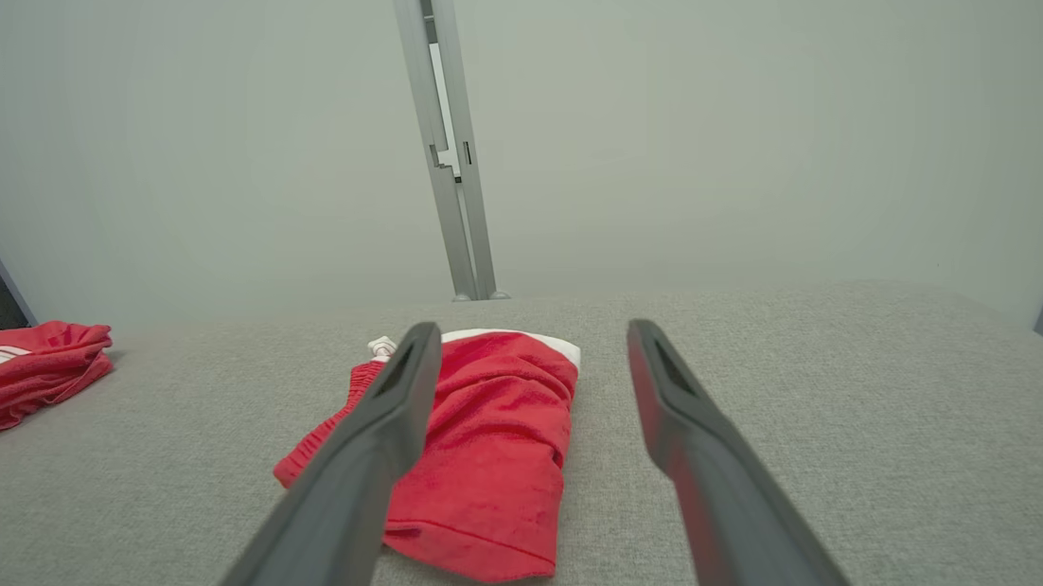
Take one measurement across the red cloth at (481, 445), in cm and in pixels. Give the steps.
Actual size ≈ 13.9 cm
Opposite edges: (466, 575), (495, 332)
Size in the image = √((495 − 466)² + (575 − 332)²) = 245 px
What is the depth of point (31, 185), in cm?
84.5
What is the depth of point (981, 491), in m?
0.23
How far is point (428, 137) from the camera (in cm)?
73.8
